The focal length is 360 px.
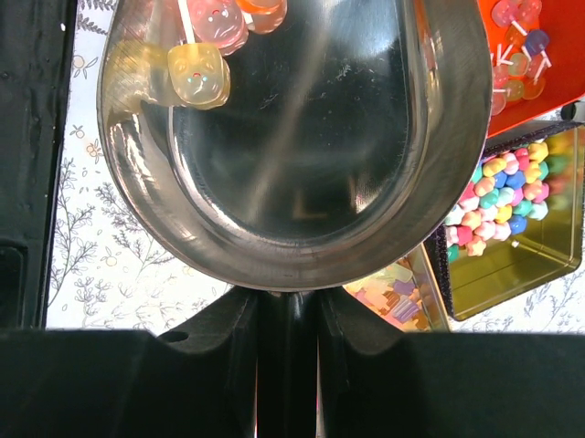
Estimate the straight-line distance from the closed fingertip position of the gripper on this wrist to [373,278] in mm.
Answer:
250

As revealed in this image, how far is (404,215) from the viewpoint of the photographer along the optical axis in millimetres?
112

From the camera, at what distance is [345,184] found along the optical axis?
0.124 metres

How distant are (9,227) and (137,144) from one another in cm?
25.0

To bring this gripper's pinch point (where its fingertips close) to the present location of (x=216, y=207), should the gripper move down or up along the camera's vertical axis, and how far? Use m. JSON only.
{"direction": "up", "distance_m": 0.024}

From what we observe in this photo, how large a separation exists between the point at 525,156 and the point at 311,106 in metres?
0.338

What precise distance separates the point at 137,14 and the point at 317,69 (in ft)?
0.201

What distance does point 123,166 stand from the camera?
0.345 feet

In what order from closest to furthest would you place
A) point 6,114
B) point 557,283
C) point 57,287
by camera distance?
1. point 6,114
2. point 57,287
3. point 557,283

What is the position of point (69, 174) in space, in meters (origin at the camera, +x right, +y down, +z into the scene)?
(-0.177, -0.038, 0.281)

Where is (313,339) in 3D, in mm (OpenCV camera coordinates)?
(6, 35, 106)

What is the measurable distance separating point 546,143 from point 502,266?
0.492 feet

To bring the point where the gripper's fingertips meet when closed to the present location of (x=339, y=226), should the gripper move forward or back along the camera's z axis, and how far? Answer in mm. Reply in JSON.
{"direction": "back", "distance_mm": 31}

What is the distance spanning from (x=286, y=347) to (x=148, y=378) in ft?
0.216

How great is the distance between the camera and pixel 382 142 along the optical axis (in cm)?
12.8

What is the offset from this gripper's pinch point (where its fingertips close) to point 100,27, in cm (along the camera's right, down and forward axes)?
(-13.8, -16.1, 10.8)

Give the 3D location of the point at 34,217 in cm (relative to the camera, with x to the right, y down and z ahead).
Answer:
(-20.8, -0.4, 28.5)

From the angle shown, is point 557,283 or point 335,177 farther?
point 557,283

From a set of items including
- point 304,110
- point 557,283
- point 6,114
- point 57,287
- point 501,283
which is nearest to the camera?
point 304,110

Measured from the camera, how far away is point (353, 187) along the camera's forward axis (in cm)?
12.3

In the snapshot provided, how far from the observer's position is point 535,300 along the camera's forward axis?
481mm

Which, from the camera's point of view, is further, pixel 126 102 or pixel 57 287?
pixel 57 287

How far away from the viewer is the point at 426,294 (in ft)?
1.271

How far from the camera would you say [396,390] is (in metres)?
0.044

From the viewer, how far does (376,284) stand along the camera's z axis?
1.255ft

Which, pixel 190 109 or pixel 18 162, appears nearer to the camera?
pixel 190 109

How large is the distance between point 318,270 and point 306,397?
3.8 cm
